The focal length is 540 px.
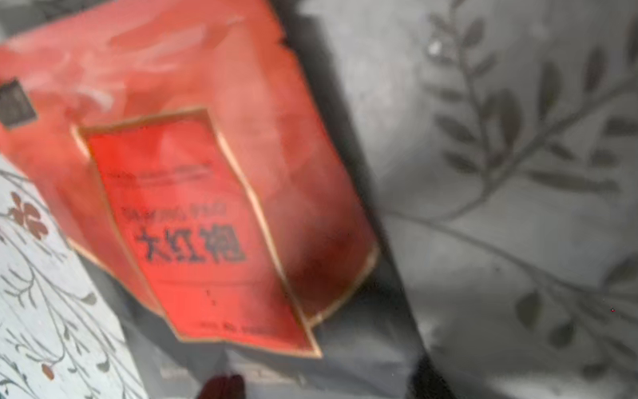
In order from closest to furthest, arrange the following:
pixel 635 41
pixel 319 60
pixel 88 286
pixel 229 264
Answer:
pixel 635 41, pixel 319 60, pixel 229 264, pixel 88 286

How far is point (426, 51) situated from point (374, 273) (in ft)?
0.122

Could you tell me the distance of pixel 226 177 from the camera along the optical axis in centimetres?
8.3

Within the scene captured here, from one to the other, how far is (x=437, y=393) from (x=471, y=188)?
35 mm

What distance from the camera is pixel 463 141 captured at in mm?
69

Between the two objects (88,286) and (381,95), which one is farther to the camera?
(88,286)

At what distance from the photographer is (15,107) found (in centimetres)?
9.4

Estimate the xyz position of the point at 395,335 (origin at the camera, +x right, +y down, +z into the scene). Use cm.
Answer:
(1.3, 2.0, 9.6)

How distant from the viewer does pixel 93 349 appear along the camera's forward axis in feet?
0.601

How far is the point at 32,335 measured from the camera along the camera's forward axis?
208mm

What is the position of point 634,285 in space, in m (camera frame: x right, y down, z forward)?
(0.040, 0.010, 0.069)

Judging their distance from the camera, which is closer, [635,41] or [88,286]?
[635,41]

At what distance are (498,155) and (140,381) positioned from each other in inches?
5.58

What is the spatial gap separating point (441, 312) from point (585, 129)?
0.039 m

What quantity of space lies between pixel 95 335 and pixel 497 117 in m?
0.150

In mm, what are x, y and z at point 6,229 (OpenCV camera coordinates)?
(-94, 7, 168)

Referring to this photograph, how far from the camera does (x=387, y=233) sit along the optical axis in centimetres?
8.6

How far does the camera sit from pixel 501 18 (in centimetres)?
5.8

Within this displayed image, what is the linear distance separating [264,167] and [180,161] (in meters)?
0.014

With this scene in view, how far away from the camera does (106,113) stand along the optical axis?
0.085 metres

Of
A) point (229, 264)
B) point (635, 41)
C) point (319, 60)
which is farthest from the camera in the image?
point (229, 264)

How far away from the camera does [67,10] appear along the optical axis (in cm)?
9.6
